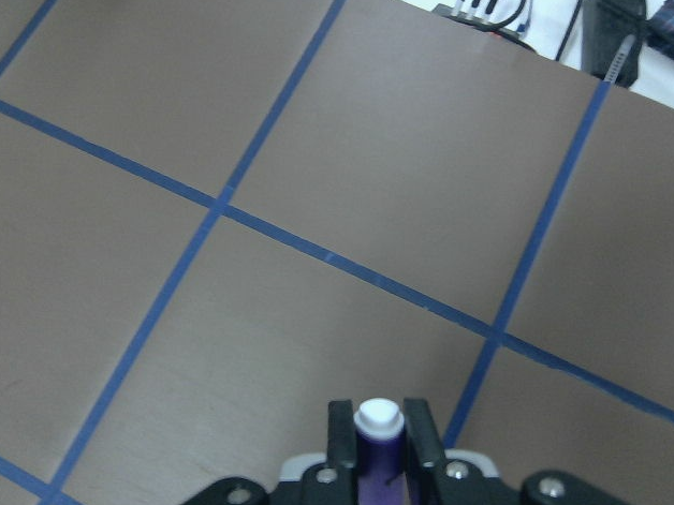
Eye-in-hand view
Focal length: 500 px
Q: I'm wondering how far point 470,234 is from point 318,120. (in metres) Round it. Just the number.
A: 0.16
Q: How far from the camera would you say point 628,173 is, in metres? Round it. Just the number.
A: 0.40
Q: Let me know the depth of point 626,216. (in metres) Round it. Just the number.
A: 0.39
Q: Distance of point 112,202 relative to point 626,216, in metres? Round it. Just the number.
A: 0.41
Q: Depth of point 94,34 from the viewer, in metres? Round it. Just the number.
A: 0.44
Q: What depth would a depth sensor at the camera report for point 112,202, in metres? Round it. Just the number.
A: 0.40
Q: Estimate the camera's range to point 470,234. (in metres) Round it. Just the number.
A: 0.39
